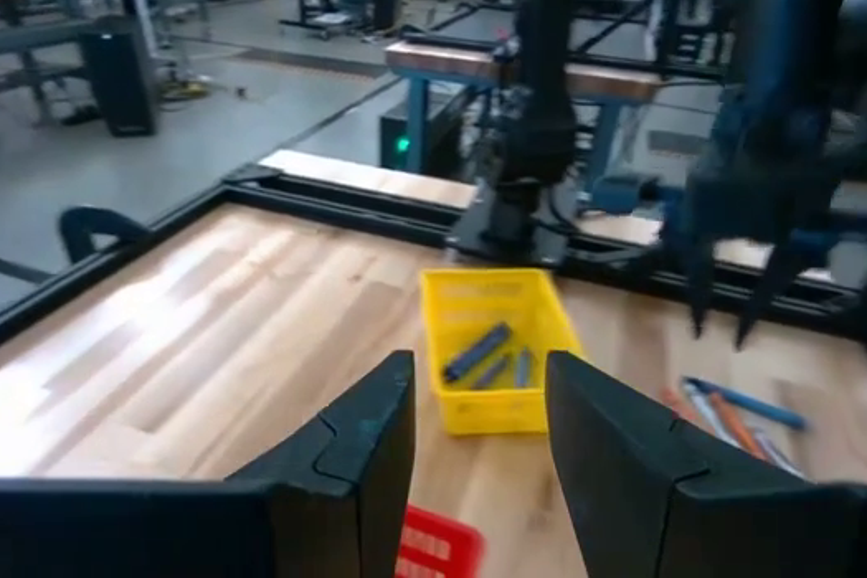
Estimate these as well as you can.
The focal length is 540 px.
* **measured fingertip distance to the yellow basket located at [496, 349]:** 370mm
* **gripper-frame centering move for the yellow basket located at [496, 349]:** 40mm right and 160mm down
